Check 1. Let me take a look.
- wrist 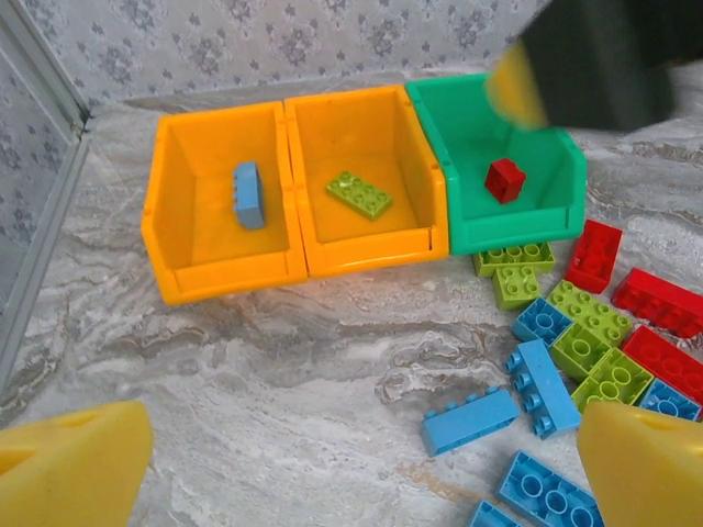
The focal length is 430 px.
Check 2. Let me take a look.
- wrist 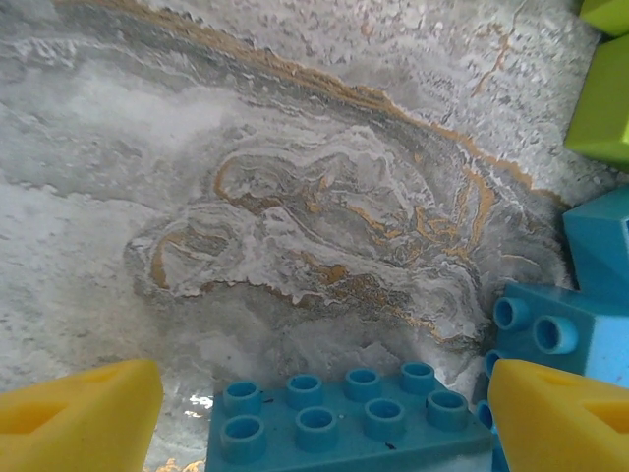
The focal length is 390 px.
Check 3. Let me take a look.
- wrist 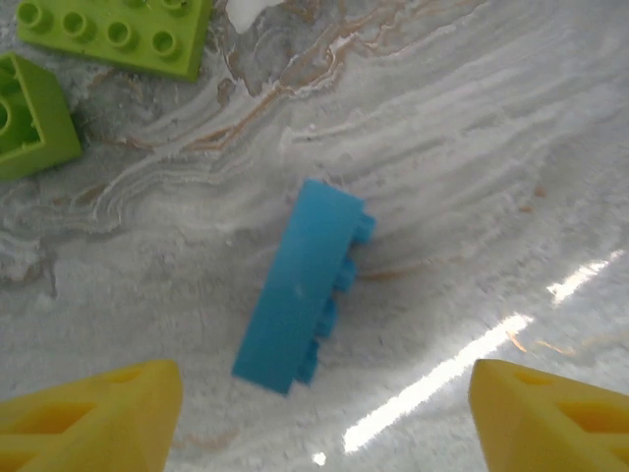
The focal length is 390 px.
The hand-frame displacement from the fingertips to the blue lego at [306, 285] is 0.6 cm left, 1.0 cm up and 2.7 cm forward.
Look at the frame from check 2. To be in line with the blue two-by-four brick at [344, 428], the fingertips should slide 0.5 cm right.
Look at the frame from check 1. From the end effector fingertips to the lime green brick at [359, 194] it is 35.3 cm.
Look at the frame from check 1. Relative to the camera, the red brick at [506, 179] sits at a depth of 41.2 cm.
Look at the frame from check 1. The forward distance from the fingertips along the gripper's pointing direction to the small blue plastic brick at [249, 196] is 32.3 cm.
